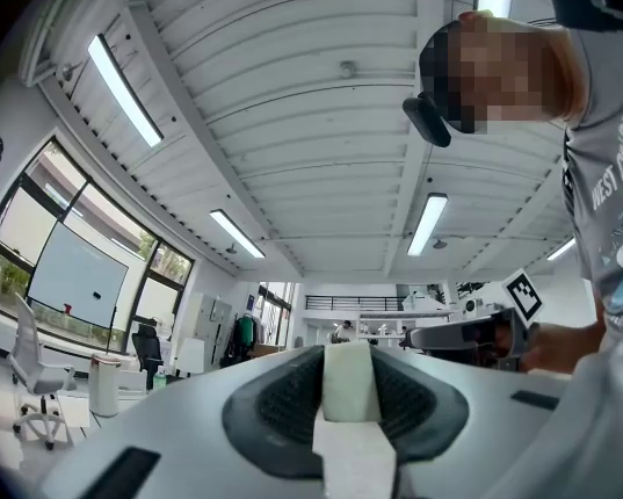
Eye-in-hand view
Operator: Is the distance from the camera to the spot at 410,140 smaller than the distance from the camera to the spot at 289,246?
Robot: yes
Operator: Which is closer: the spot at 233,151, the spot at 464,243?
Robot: the spot at 233,151
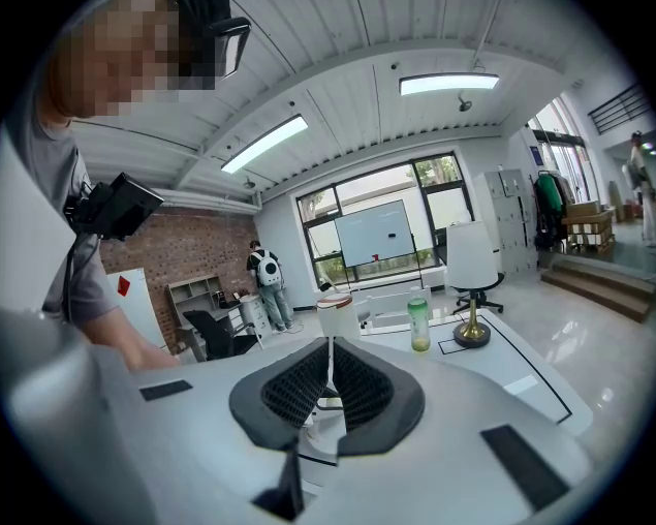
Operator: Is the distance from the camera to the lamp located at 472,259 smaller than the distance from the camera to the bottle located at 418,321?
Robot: yes
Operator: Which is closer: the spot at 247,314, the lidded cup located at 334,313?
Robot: the lidded cup located at 334,313
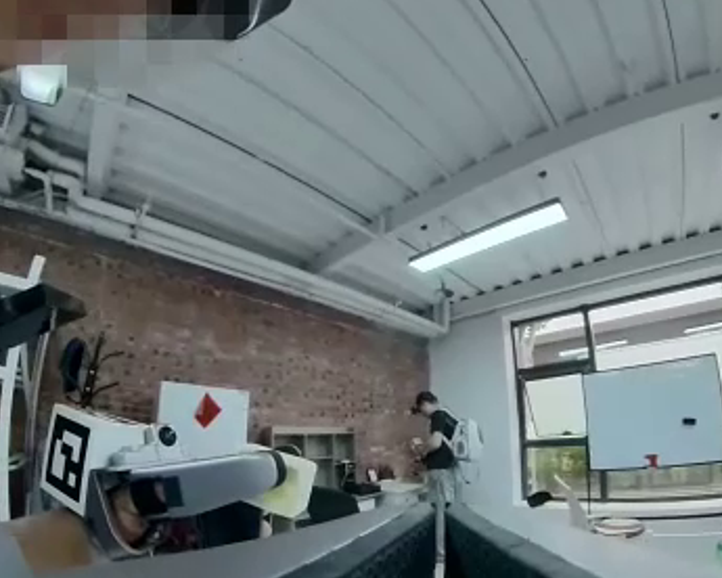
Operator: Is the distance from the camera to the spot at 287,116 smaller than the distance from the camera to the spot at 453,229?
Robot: yes
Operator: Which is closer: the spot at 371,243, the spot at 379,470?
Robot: the spot at 371,243
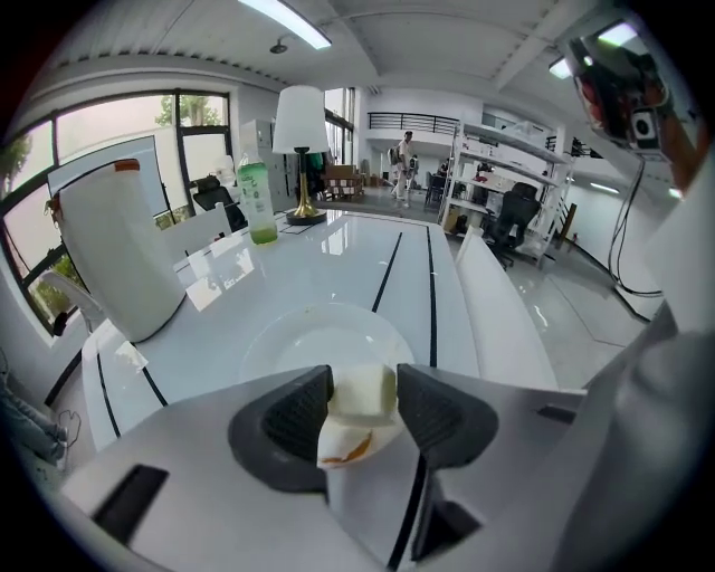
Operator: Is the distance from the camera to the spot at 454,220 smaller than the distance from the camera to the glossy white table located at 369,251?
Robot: no
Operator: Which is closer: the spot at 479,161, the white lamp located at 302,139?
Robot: the white lamp located at 302,139
